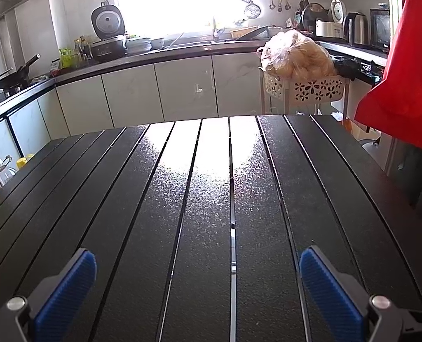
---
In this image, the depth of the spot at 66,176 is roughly 0.41 metres.
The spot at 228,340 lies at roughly 0.17 metres from the camera.
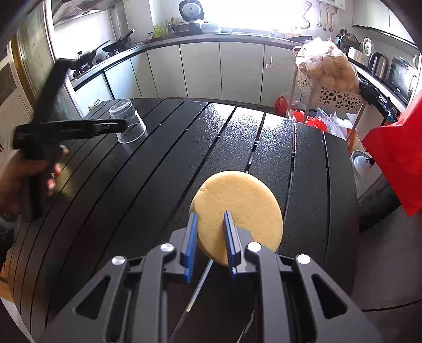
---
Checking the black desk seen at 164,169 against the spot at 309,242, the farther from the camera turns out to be the black desk seen at 164,169.
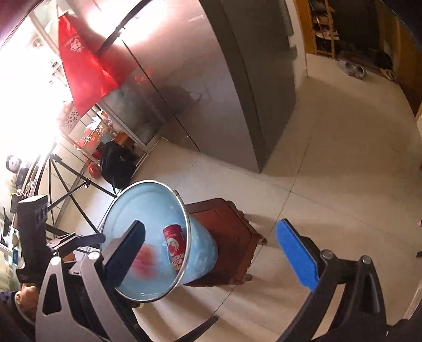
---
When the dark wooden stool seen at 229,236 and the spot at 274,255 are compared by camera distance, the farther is the spot at 274,255.
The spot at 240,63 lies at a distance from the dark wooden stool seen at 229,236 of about 0.50 metres.
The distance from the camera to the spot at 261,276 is 0.56 metres.
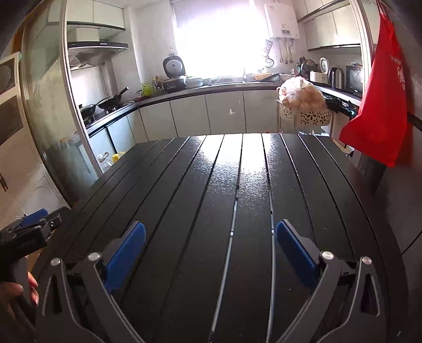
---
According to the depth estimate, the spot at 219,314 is 0.13 metres from the camera.
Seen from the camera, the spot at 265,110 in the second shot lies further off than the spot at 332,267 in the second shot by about 1.34 metres.
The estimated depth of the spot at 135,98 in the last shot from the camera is 1.78 metres.
